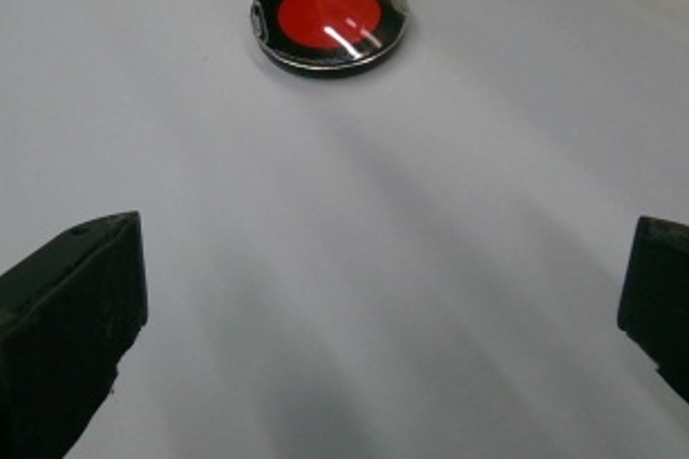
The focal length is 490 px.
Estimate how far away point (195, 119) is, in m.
0.17
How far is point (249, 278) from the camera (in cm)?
14.0
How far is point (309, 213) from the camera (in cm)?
15.1
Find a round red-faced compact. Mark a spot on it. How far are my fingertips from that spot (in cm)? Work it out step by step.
Where the fingertips would meet: pixel (370, 218), depth ~ 11.2 cm
Round red-faced compact: pixel (327, 10), depth ~ 19.1 cm
Ahead = object depth - fingertip depth = 19.1 - 11.2 = 7.9 cm
Right of the fingertips ~ -1.1 cm
Down from the fingertips ~ -7.7 cm
Straight-line distance = sqrt(ahead**2 + right**2 + down**2) = sqrt(7.9**2 + (-1.1)**2 + (-7.7)**2) = 11.1 cm
